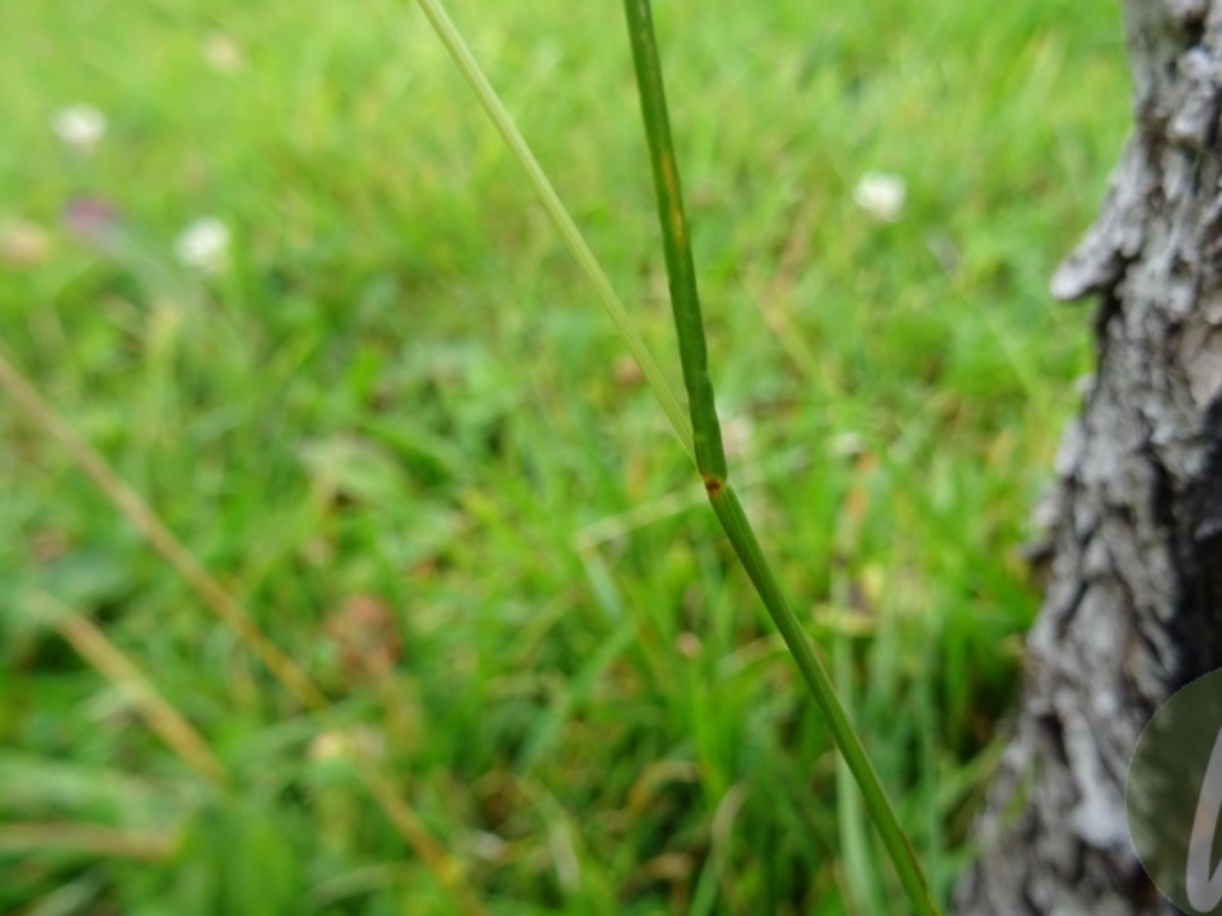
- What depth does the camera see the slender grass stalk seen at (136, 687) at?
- Approx. 381 millimeters.
